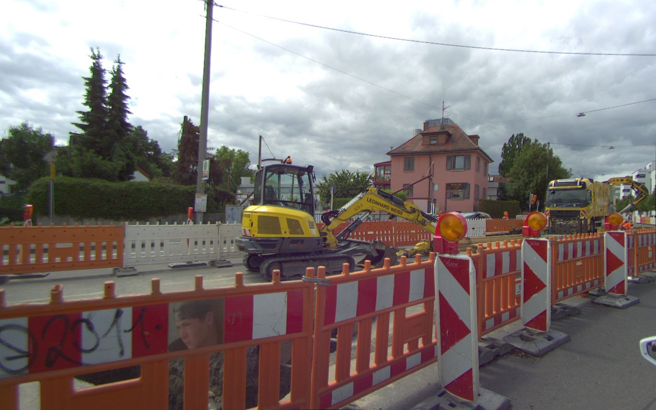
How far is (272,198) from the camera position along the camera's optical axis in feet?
25.0

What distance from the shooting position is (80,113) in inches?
733

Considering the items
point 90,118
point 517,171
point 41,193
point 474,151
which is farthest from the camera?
point 517,171

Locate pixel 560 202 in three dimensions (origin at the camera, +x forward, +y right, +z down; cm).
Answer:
(2277, 1556, -31)

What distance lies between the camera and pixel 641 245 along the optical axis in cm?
815

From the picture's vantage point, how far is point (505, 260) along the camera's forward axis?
4046 mm

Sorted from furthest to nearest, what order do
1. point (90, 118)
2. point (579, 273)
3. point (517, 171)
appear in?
point (517, 171) → point (90, 118) → point (579, 273)

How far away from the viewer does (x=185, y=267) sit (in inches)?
330

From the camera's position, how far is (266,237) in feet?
22.8

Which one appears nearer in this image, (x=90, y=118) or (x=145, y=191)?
(x=145, y=191)

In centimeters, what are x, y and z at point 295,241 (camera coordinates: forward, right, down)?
(731, -76, 70)

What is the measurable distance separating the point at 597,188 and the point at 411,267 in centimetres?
2402

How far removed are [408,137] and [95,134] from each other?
30.7m

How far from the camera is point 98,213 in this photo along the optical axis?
14.6m

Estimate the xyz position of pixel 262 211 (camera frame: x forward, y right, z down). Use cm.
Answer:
(700, -140, 7)

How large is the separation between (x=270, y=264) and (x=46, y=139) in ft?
69.5

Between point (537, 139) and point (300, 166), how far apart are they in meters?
50.4

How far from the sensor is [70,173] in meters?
14.9

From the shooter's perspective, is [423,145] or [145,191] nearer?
[145,191]

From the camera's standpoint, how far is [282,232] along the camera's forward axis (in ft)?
23.2

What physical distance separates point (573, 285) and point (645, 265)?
4597mm

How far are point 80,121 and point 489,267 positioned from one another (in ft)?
73.8

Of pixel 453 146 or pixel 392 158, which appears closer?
pixel 453 146
